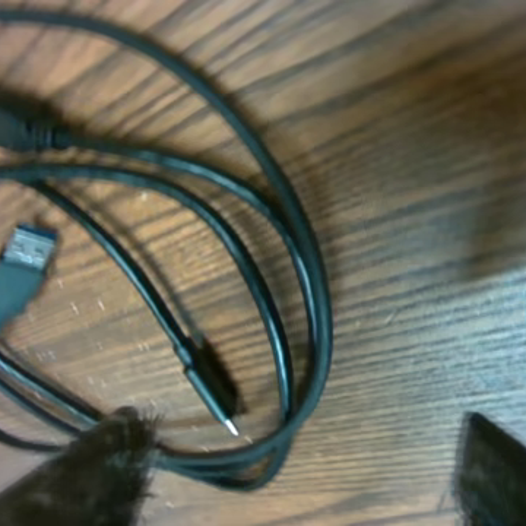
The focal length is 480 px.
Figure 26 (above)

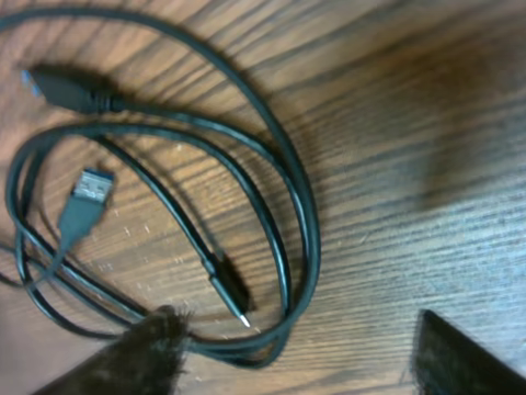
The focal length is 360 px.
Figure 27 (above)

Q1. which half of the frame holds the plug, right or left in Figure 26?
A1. left

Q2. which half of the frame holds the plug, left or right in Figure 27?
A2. left

